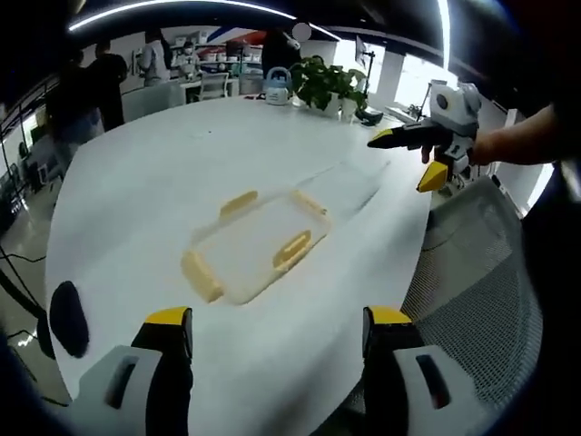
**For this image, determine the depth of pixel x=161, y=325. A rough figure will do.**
Approx. 73 millimetres

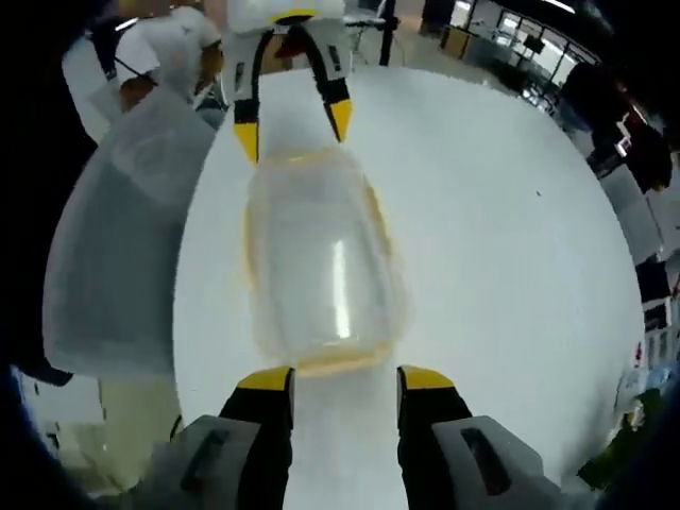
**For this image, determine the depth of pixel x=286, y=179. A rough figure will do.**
Approx. 282 millimetres

